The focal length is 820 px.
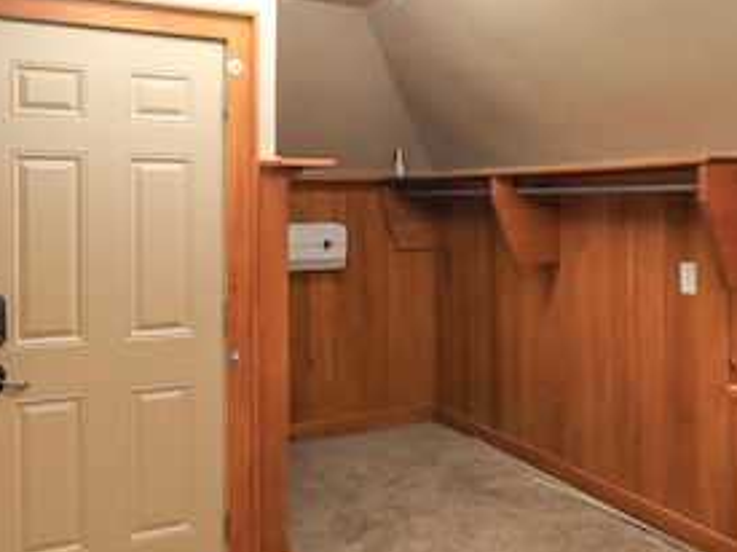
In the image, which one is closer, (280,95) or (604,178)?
(604,178)

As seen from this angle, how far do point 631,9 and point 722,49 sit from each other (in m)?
0.34

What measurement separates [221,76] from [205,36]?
0.14 meters

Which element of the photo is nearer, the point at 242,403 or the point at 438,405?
the point at 242,403

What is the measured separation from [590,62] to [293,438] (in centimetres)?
280

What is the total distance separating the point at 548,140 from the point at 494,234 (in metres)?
0.90

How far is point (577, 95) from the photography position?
10.7ft

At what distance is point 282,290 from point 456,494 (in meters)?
1.51

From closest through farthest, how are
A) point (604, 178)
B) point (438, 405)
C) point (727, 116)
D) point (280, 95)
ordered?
point (727, 116), point (604, 178), point (280, 95), point (438, 405)

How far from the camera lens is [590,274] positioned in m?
3.78

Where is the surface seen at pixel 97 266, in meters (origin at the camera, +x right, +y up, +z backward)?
(-0.87, 0.04, -2.80)

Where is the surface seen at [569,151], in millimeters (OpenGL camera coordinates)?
(935, 578, -3673)

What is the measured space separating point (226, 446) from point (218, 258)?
0.66 metres

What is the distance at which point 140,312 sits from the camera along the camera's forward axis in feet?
9.40

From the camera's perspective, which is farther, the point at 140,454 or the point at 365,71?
the point at 365,71

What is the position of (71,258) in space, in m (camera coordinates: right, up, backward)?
(-0.95, 0.06, -2.77)

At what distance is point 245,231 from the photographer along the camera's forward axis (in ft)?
9.60

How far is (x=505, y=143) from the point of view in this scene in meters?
4.05

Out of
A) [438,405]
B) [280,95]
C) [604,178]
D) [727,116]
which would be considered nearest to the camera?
[727,116]

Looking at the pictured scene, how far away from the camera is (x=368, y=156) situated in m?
4.82

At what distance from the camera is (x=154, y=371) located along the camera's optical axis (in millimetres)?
2892

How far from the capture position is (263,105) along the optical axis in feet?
9.68

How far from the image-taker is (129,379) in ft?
9.40
